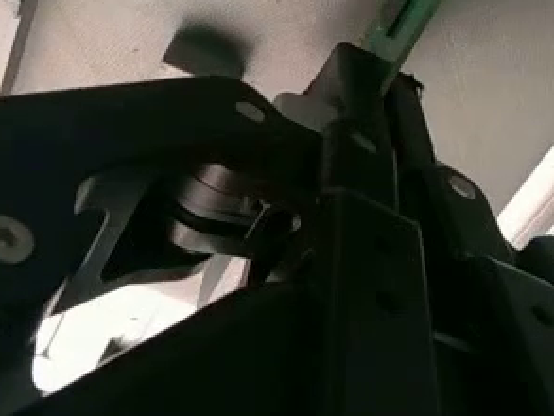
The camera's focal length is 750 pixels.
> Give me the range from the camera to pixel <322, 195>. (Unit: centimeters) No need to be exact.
Around 10 centimeters.
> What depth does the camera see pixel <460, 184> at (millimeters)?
The camera is 131 millimeters from pixel <460, 184>.
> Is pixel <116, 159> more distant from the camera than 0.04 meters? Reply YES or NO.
YES
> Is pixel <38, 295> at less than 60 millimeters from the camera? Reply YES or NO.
NO
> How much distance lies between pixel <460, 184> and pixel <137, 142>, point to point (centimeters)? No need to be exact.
About 6 centimeters apart.
